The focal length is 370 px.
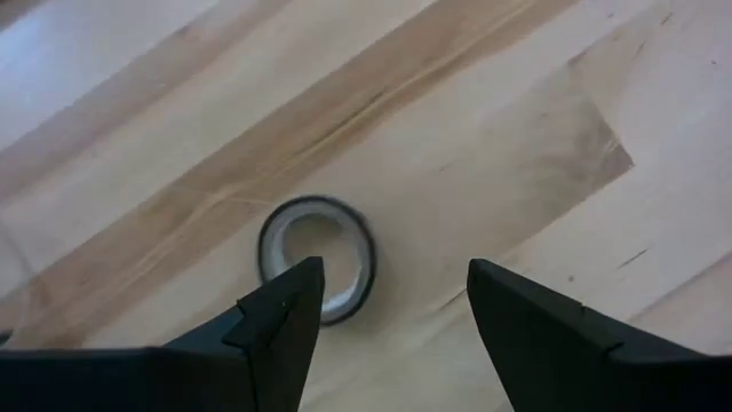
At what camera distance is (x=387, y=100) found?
139 mm

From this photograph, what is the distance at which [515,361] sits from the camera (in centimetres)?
8.1

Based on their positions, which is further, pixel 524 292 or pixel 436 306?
pixel 436 306

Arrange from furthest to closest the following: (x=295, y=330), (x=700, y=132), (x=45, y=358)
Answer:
(x=700, y=132)
(x=295, y=330)
(x=45, y=358)

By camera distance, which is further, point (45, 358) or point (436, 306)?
point (436, 306)

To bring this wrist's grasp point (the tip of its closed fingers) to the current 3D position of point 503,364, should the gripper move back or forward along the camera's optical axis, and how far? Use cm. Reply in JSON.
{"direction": "back", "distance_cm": 2.3}

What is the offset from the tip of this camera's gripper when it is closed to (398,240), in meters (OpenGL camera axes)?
(0.001, 0.007, -0.030)

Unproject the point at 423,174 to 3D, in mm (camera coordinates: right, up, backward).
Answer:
(20, 13, -139)

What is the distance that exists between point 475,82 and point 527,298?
0.296 feet

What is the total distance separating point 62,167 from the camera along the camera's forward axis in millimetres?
141

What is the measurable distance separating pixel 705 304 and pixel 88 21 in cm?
25.8

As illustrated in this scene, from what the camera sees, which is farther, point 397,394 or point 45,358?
point 397,394

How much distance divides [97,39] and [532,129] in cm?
16.9

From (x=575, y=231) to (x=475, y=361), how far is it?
0.062m

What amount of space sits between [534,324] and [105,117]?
16.1 cm

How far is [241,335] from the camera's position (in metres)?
0.061

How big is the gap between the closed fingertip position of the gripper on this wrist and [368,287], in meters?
0.032

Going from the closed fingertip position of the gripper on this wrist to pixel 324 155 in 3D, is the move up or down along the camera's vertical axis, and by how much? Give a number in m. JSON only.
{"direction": "up", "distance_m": 0.039}

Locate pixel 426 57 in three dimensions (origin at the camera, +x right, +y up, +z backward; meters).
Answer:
(0.021, 0.057, -0.139)

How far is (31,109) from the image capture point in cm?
14.1

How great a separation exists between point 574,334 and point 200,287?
0.414ft

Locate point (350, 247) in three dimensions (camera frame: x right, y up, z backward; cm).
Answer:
(-0.7, -1.4, -13.9)

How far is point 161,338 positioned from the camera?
0.141 meters

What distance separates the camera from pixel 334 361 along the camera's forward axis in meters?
0.140

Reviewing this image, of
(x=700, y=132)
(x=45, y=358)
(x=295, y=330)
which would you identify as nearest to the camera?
(x=45, y=358)

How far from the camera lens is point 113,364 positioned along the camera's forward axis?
1.32 inches

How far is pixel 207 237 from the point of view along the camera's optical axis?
0.460 ft
